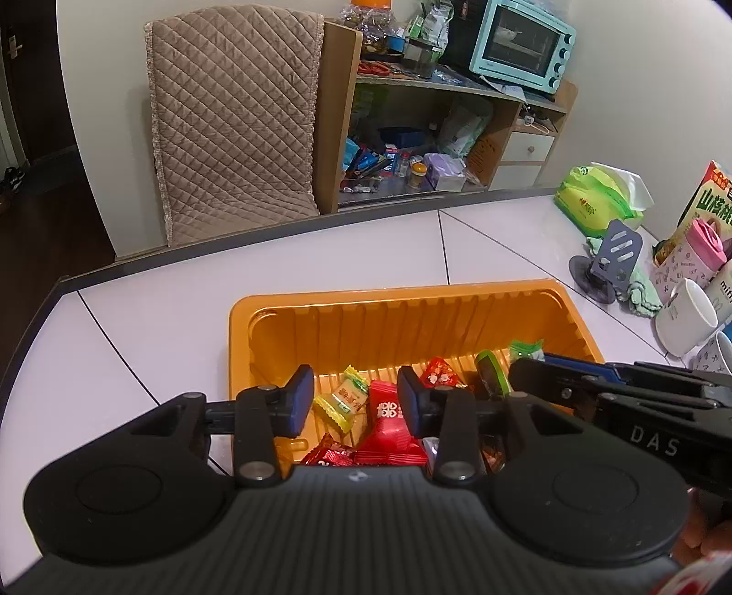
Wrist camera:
Comparing the green tissue pack at (x=600, y=199) and the orange plastic tray at (x=403, y=316), the smaller distance from the camera belongs to the orange plastic tray.
The teal oven at (x=522, y=48) sits 82 centimetres from the camera.
Depth-wise, of the red snack packet at (x=389, y=428) and the grey phone stand at (x=611, y=261), the nearer is the red snack packet.
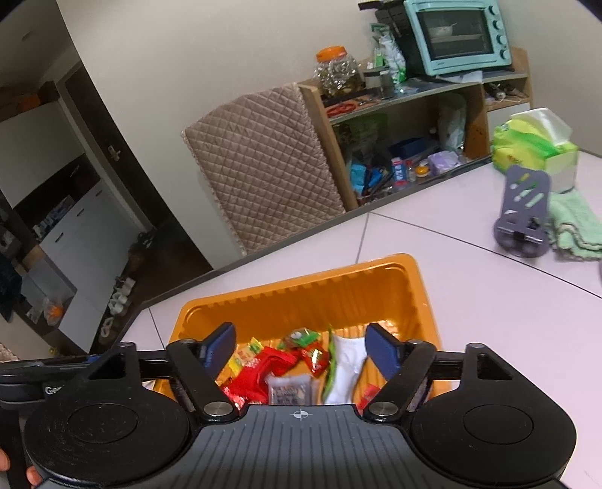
Comparing the spot at (x=243, y=21) and the spot at (x=333, y=272), the smaller distance from the camera belongs to the spot at (x=333, y=272).
The orange tray at (x=301, y=296) sits 29 centimetres from the camera.
Depth-wise, of the spot at (x=187, y=254) and the green-wrapped candy at (x=301, y=336), the nearer is the green-wrapped candy at (x=301, y=336).
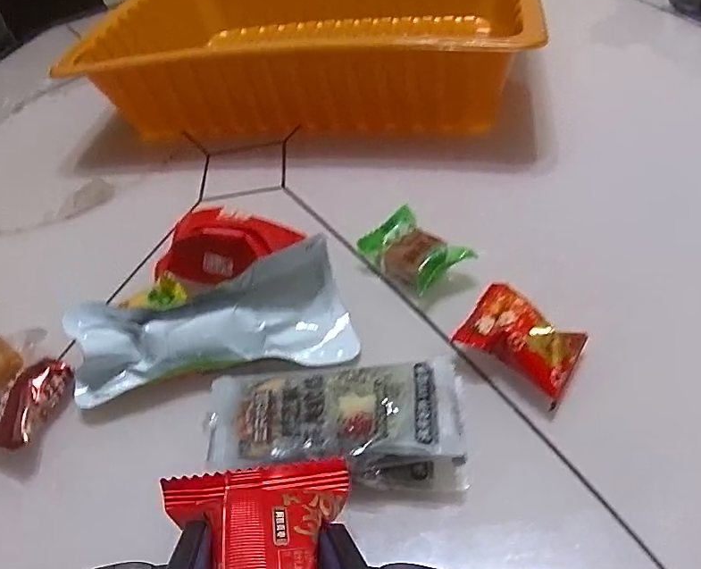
Comparing the spot at (x=602, y=406) and the orange tray at (x=321, y=48), the smaller distance from the camera belongs to the spot at (x=602, y=406).
The spot at (x=638, y=492) sits 20 centimetres from the camera.
Depth-wise, of the spot at (x=132, y=383) and the spot at (x=381, y=44), the nearer is the spot at (x=132, y=383).
